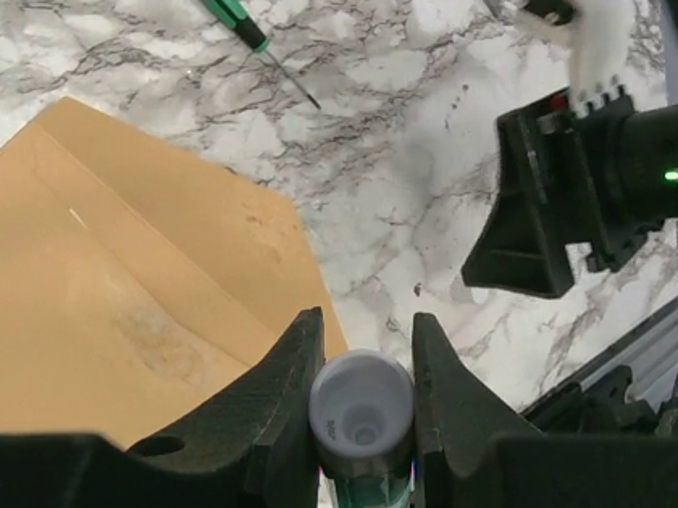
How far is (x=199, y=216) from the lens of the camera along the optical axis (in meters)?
0.33

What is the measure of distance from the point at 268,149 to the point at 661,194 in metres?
0.21

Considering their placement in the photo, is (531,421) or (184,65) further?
(531,421)

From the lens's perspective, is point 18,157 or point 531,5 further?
point 531,5

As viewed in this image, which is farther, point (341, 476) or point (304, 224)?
point (304, 224)

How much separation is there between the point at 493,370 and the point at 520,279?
0.566 ft

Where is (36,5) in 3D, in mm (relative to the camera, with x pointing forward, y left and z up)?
(284, 130, 108)

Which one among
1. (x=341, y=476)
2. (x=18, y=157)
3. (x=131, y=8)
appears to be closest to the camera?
(x=341, y=476)

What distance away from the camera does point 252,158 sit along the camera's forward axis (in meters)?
0.36

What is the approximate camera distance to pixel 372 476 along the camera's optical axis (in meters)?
0.11

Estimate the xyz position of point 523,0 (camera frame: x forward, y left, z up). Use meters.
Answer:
(0.312, -0.094, 0.129)

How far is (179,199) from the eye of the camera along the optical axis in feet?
1.06

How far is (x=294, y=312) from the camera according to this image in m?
0.37

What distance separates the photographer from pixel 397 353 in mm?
435

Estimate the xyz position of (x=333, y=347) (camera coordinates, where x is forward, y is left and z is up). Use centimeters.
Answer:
(38.5, 0.3, -5.6)

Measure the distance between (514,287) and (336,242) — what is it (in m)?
0.11

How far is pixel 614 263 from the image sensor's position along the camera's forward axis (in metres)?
0.32

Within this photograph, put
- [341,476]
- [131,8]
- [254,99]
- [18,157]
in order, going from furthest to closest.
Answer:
[254,99] > [131,8] > [18,157] > [341,476]

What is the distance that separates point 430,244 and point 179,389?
20.4 cm

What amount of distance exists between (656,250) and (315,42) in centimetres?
50.9

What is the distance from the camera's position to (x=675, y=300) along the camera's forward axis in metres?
0.74

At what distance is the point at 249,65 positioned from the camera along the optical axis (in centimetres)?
35.1

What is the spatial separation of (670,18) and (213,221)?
0.23m
